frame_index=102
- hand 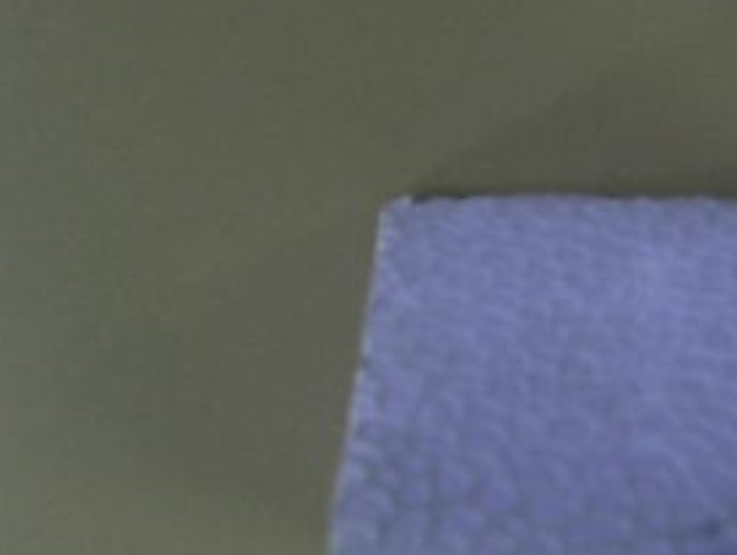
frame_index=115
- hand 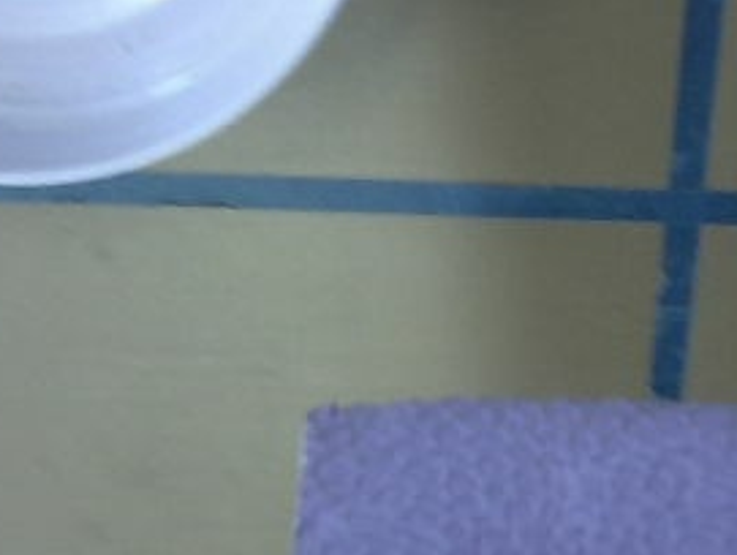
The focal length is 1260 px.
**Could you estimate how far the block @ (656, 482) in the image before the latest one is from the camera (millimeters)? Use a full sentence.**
The block @ (656, 482) in the image before the latest one appears at a camera distance of 109 millimetres.

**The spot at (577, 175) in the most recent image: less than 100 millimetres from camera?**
No.

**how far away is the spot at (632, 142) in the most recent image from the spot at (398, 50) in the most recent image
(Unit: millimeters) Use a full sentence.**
The direct distance between the spot at (398, 50) in the most recent image and the spot at (632, 142) in the most recent image works out to 66 millimetres.

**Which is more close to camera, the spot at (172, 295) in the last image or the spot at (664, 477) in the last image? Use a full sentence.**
Looking at the spot at (172, 295) in the last image and the spot at (664, 477) in the last image, the camera sits closer to the spot at (664, 477) in the last image.

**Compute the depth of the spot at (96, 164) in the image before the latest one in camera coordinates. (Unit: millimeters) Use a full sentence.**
The camera is separated from the spot at (96, 164) in the image before the latest one by 155 millimetres.

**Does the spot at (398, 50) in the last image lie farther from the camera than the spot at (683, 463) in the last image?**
Yes.

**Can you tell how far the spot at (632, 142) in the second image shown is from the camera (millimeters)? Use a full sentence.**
In camera coordinates, the spot at (632, 142) in the second image shown has a depth of 327 millimetres.

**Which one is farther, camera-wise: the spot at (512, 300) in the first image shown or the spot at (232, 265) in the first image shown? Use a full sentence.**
Of the two, the spot at (512, 300) in the first image shown and the spot at (232, 265) in the first image shown, the farther is the spot at (232, 265) in the first image shown.

